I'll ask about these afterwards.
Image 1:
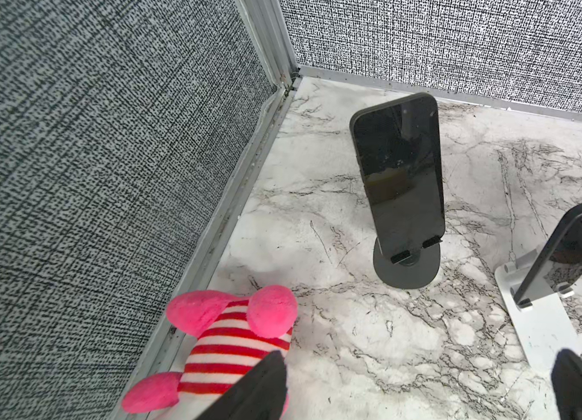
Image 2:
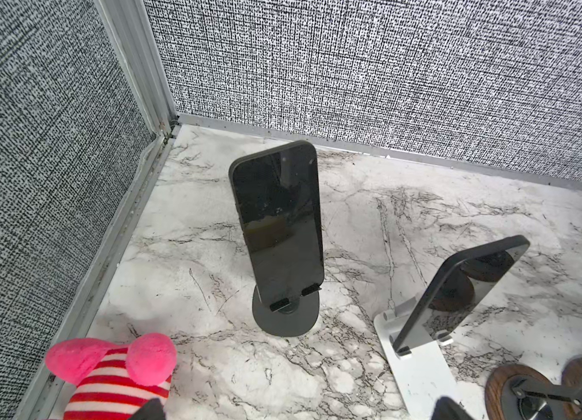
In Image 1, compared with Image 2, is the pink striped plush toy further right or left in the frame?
right
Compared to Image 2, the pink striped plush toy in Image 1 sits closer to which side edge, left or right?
right
